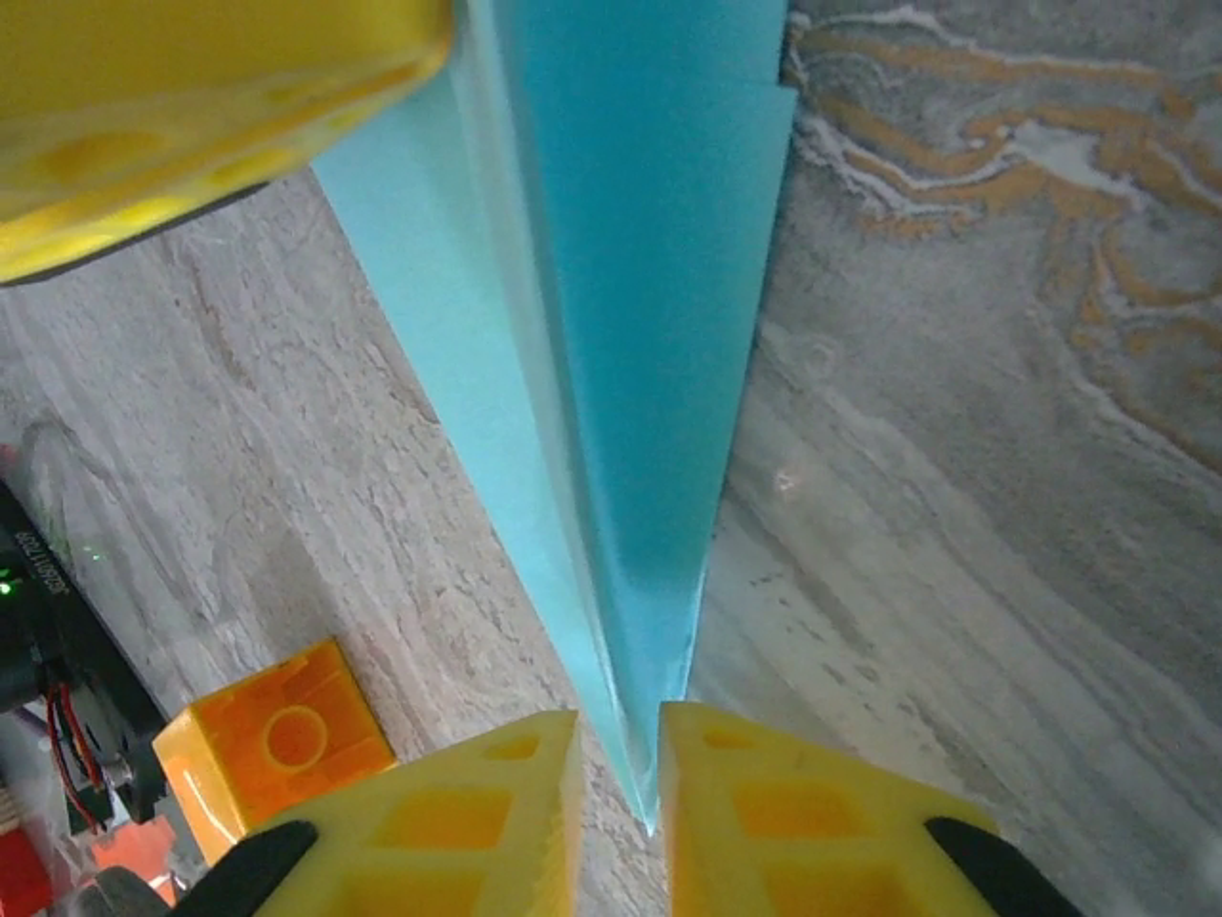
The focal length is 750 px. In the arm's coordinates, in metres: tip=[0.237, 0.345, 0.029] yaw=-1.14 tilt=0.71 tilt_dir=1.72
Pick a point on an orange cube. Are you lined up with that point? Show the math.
Orange cube: pixel (291, 734)
Spot straight below the gripper: (653, 717)
Gap right in the picture ≈ -0.086 m
Gap up in the picture ≈ -0.035 m
Picture right, in the arm's axes = (cos(yaw), sin(yaw)) = (cos(-1.14), sin(-1.14)) = (0.418, -0.909)
Picture up, in the arm's axes = (-sin(yaw), cos(yaw)) = (0.909, 0.418)
Move = gap right × picture right + gap up × picture up = -0.086 × (0.418, -0.909) + (-0.035) × (0.909, 0.418) = (-0.068, 0.064) m
Target = tip + move = (0.237, 0.345) + (-0.068, 0.064) = (0.169, 0.409) m
Distance to move = √((-0.068)² + 0.064²) = 0.093 m
Lined up (within 0.02 m)? 0.093 ≥ 0.02, so no
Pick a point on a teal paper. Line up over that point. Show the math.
Teal paper: pixel (558, 211)
Spot straight below the gripper: (653, 717)
Gap right in the picture ≈ -0.006 m
Gap up in the picture ≈ 0.063 m
Picture right, in the arm's axes = (cos(yaw), sin(yaw)) = (cos(-1.14), sin(-1.14)) = (0.418, -0.909)
Picture up, in the arm's axes = (-sin(yaw), cos(yaw)) = (0.909, 0.418)
Move = gap right × picture right + gap up × picture up = -0.006 × (0.418, -0.909) + 0.063 × (0.909, 0.418) = (0.055, 0.032) m
Target = tip + move = (0.237, 0.345) + (0.055, 0.032) = (0.292, 0.377) m
Distance to move = √(0.055² + 0.032²) = 0.064 m
Lined up to begin with (within 0.02 m)? 0.064 ≥ 0.02, so no
